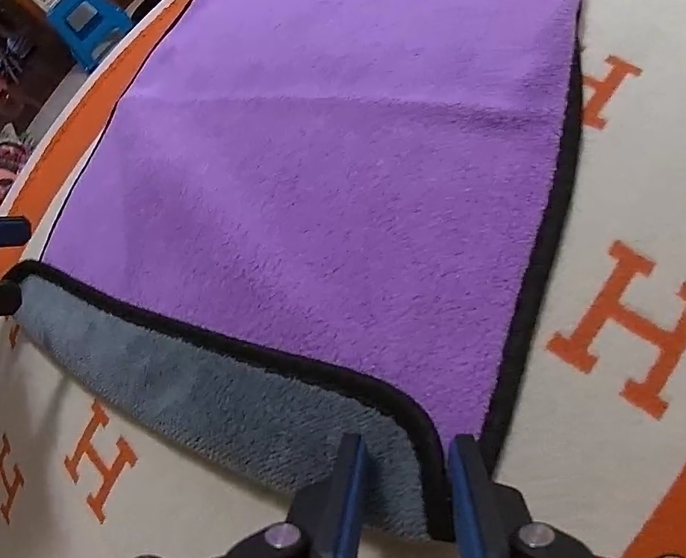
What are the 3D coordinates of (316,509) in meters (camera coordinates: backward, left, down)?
(-0.086, 0.007, 0.047)

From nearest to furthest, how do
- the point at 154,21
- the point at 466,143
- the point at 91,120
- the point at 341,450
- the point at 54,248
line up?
the point at 341,450 < the point at 466,143 < the point at 54,248 < the point at 91,120 < the point at 154,21

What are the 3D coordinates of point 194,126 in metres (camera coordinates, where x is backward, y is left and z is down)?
(-0.230, 0.082, -0.083)

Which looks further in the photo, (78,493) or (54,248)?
(54,248)

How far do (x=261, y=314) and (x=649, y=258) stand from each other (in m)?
0.14

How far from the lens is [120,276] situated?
212 mm

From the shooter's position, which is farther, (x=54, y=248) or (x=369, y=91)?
(x=54, y=248)

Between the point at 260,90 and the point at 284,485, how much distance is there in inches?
7.31

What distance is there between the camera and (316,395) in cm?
13.9

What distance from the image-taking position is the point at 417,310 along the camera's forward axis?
0.481 feet

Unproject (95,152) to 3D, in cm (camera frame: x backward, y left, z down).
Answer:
(-27.2, 17.1, -8.9)

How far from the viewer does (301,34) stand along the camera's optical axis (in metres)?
0.23

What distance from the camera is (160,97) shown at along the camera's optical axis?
258 millimetres

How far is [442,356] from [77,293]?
18.7 centimetres

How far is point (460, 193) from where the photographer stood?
0.16 m

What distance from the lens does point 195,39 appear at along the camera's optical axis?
0.895ft

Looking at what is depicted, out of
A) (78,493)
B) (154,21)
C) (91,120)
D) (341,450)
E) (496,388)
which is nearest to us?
(341,450)

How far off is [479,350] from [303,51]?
0.18 meters

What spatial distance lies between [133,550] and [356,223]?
172 mm

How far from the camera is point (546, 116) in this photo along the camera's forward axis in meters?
0.15

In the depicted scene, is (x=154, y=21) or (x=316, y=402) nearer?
(x=316, y=402)

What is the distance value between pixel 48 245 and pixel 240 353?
0.20 m

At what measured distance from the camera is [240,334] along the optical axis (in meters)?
0.17
